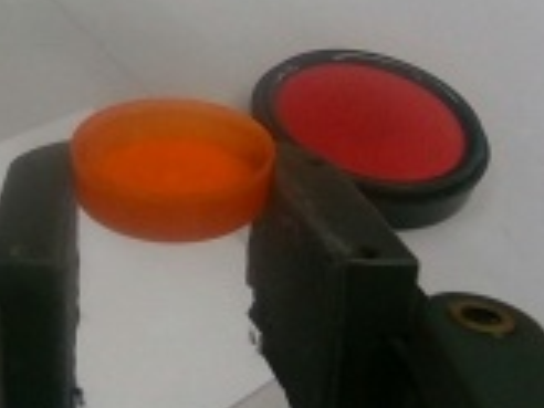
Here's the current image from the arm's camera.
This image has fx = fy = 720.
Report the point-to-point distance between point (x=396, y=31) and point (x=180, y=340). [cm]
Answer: 16.5 cm
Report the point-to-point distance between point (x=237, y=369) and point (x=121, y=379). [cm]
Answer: 2.7 cm
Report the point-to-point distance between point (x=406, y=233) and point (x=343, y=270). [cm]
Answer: 13.9 cm
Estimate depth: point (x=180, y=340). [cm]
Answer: 17.0 cm
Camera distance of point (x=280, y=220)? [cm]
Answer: 8.8 cm
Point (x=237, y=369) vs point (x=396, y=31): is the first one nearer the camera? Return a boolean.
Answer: True
